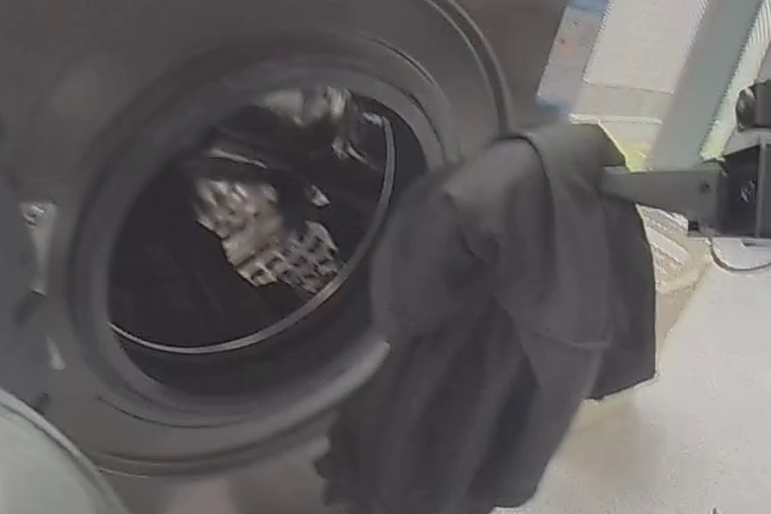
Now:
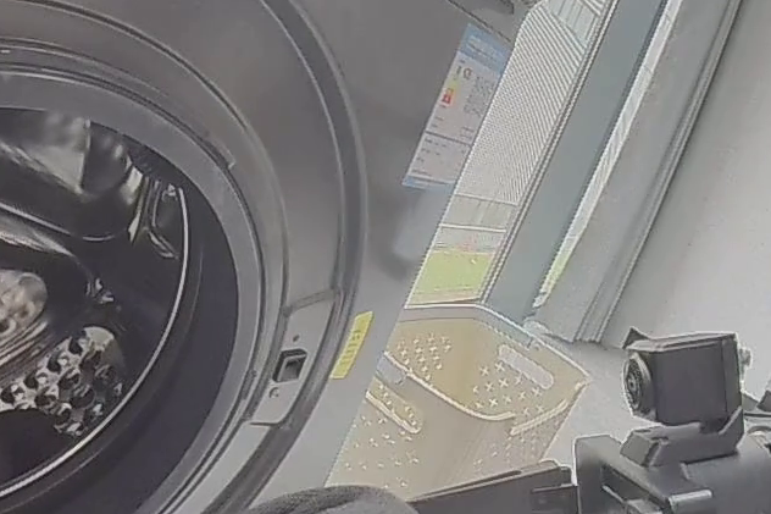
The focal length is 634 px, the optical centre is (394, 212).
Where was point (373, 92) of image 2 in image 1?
[508, 47]
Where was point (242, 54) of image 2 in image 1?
[422, 39]
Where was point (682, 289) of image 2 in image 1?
out of view
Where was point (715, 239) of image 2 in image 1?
out of view
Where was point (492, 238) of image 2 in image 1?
[645, 127]
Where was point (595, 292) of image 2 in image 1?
hidden
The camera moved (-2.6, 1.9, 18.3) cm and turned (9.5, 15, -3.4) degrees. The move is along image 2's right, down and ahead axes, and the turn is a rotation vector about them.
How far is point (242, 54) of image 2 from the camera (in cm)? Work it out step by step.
In image 1: (422, 39)
Lens distortion: small
Without the rotation = (422, 39) rotated by (-9.5, -15, 3.4) degrees = (262, 143)
Shift in y = 143 - 54 = 89 px
Pixels from centre = 143 - 212 = -69 px
Depth = (focal length * move down - pixels from centre * move ahead) / shift = (634 * 1.9 - (-69) * 18.3) / 89 = (1204.6 - (-1262.7)) / 89 = 2467.3 / 89 = 27.7 cm
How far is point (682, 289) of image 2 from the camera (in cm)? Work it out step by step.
In image 1: out of view, so can't triangulate
Depth by eye ≈ 222.5 cm
